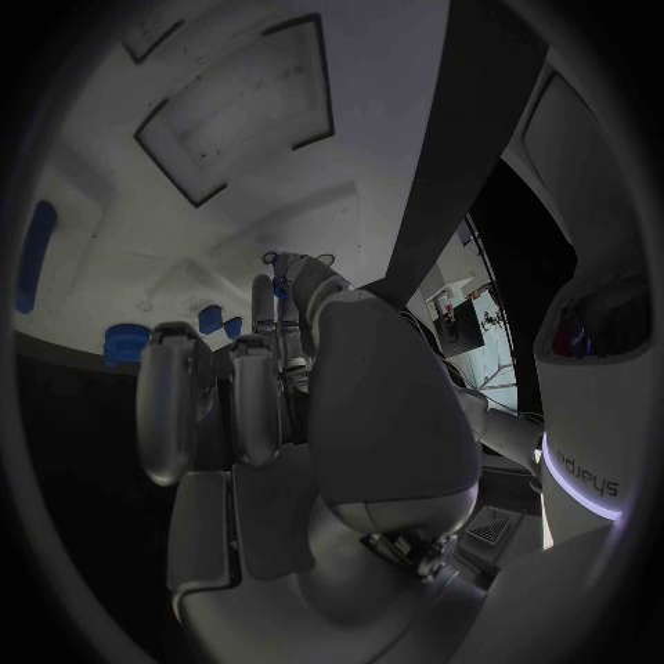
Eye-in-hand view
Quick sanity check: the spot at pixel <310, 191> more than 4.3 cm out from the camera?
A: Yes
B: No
A: Yes
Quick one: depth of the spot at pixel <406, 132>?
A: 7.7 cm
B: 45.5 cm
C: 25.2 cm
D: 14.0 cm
A: 7.7 cm
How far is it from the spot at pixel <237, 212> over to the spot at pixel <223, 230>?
1.5 cm
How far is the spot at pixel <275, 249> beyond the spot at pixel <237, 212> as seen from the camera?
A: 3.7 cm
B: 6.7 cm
A: 3.7 cm
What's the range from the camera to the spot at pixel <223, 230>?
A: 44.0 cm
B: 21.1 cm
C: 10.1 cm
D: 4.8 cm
C: 10.1 cm
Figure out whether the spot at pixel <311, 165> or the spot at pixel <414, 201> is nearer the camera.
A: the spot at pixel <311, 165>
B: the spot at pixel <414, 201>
A: the spot at pixel <311, 165>
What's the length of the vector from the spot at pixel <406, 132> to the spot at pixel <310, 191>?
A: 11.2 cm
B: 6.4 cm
B: 6.4 cm
